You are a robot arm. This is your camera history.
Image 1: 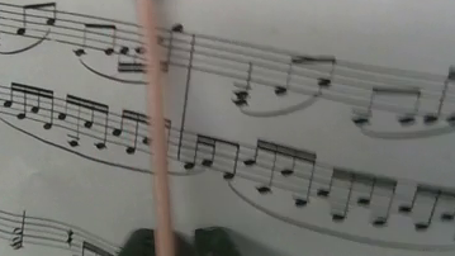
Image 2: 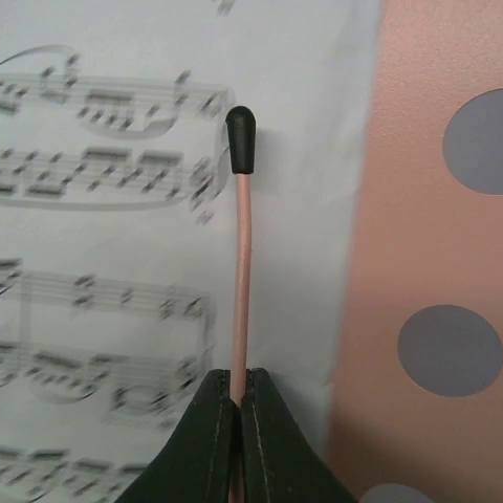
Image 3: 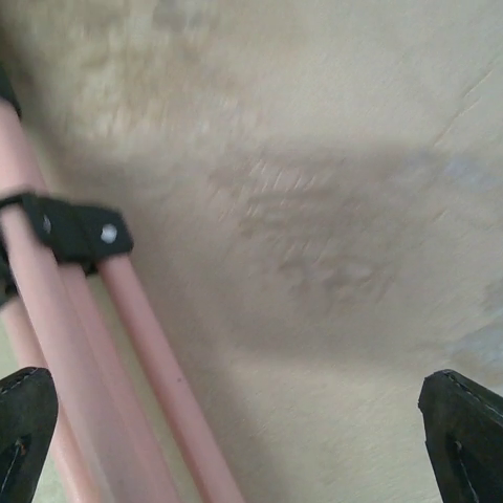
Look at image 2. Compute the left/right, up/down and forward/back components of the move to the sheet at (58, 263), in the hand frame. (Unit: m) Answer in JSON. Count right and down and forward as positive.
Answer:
{"right_m": -0.044, "down_m": -0.025, "forward_m": 0.016}
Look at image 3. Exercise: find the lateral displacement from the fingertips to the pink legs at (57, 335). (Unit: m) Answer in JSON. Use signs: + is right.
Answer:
{"right_m": -0.053}
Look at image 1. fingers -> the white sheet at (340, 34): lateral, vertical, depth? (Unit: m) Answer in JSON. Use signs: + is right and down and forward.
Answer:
{"right_m": 0.023, "down_m": -0.047, "forward_m": -0.004}
